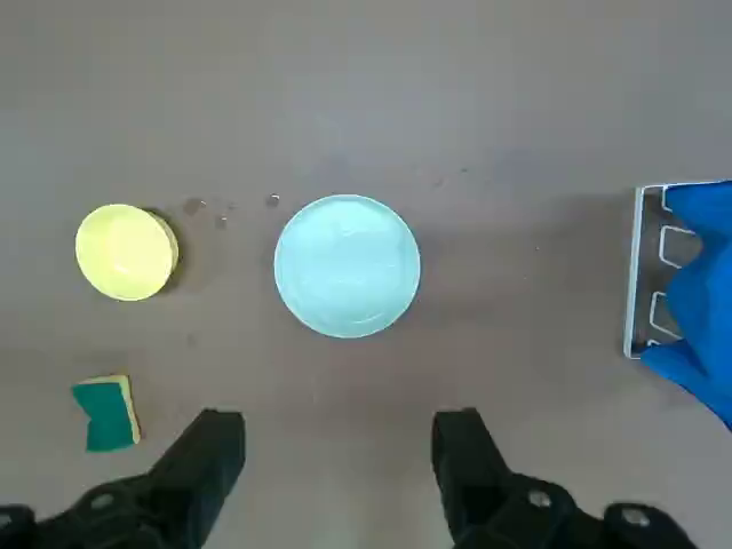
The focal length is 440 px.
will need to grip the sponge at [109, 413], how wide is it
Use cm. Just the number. 7.0
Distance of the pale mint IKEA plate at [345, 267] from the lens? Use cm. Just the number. 57.0
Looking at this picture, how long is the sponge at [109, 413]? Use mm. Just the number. 112
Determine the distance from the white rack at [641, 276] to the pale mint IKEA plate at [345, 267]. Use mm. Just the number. 378
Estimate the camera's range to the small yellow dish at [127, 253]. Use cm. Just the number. 56.7
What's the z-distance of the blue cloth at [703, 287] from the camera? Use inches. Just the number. 16.8
